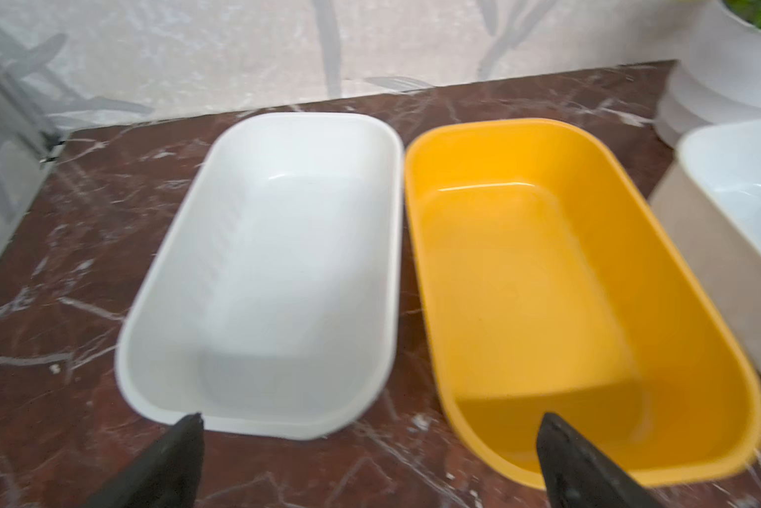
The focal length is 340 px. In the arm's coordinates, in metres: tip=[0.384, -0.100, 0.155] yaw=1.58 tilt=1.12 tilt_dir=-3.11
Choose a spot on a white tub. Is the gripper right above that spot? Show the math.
White tub: at (257, 335)
Spot straight below the gripper: (379, 481)
Gap right in the image ~ -0.092 m
Gap up in the image ~ 0.090 m
Image right, in the arm's axes = (cos(yaw), sin(yaw)) = (cos(1.58), sin(1.58)) = (-0.009, 1.000)
Image up, in the arm's axes = (-sin(yaw), cos(yaw)) = (-1.000, -0.009)
Move = gap right * image right + gap up * image up = -0.092 * (-0.009, 1.000) + 0.090 * (-1.000, -0.009) = (-0.089, -0.093) m
New position = tip + move = (0.384, -0.100) + (-0.089, -0.093) = (0.295, -0.193) m
Distance to move = sqrt((-0.089)**2 + (-0.093)**2) = 0.129 m
Lined up (within 0.02 m)? 0.129 >= 0.02, so no
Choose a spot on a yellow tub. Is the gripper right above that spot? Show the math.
Yellow tub: at (572, 318)
Spot straight below the gripper: (379, 481)
Gap right in the image ~ 0.150 m
Gap up in the image ~ 0.094 m
Image right, in the arm's axes = (cos(yaw), sin(yaw)) = (cos(1.58), sin(1.58)) = (-0.009, 1.000)
Image up, in the arm's axes = (-sin(yaw), cos(yaw)) = (-1.000, -0.009)
Move = gap right * image right + gap up * image up = 0.150 * (-0.009, 1.000) + 0.094 * (-1.000, -0.009) = (-0.095, 0.149) m
New position = tip + move = (0.384, -0.100) + (-0.095, 0.149) = (0.289, 0.049) m
Distance to move = sqrt((-0.095)**2 + 0.149**2) = 0.177 m
Lined up (within 0.02 m)? 0.177 >= 0.02, so no
